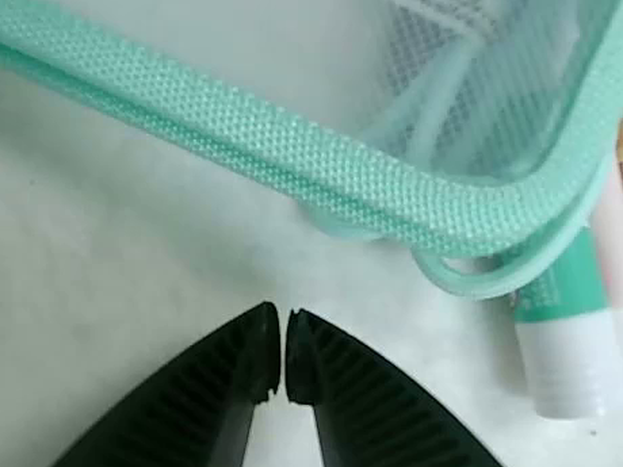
Is point (x=104, y=84) less than 200 millimeters from the camera?
Yes.
So is point (x=289, y=247) further from the camera than 70 millimeters, would you say?
Yes.
What's the distance to point (x=413, y=106) from the camera position, in mm?
Its depth is about 146 millimeters.
depth of point (x=565, y=335)
In mm, please.
I'd estimate 137 millimeters.
Taking 64 millimeters as the threshold, is point (x=68, y=358) beyond it from the camera?
Yes.
Work out how far point (x=474, y=187) is from the camera's viewpoint. In mm, please.
Maybe 99 millimeters.
Depth of point (x=561, y=359) from the viewer, in mm?
140 millimeters from the camera.
How long would a straight line from point (x=68, y=358) to point (x=474, y=187) be, in mm?
Best guess: 95 millimeters.
